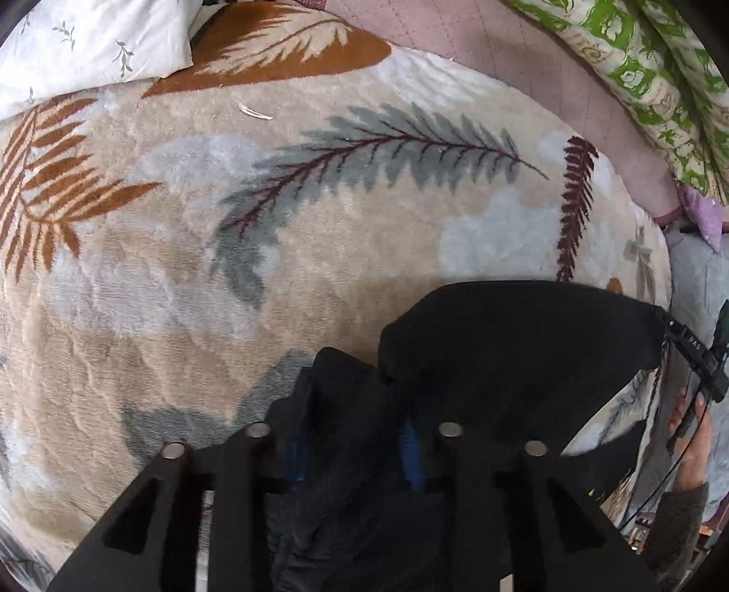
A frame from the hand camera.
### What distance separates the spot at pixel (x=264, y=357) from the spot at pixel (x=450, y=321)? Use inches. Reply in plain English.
Straight-line distance, the spot at pixel (x=264, y=357) to the spot at pixel (x=450, y=321): 3.7 inches.

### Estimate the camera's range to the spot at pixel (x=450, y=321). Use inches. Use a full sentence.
By my estimate, the spot at pixel (x=450, y=321) is 5.8 inches from the camera.

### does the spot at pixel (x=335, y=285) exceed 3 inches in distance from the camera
yes

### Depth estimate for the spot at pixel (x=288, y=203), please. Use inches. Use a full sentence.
In this image, the depth of the spot at pixel (x=288, y=203) is roughly 5.1 inches.

